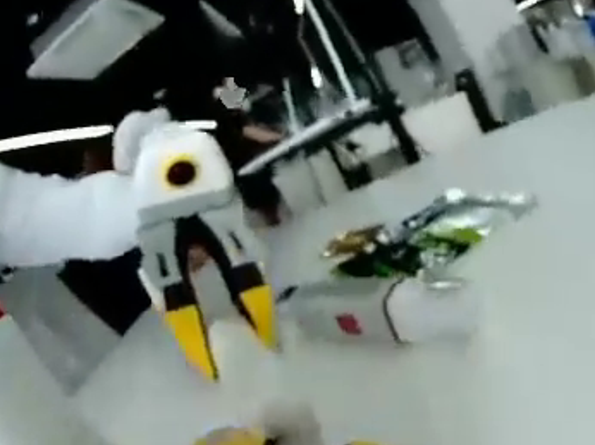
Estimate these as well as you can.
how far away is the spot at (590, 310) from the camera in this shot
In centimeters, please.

12.1 centimetres

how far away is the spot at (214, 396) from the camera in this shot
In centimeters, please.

21.4 centimetres

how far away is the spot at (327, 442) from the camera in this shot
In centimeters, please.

13.4 centimetres

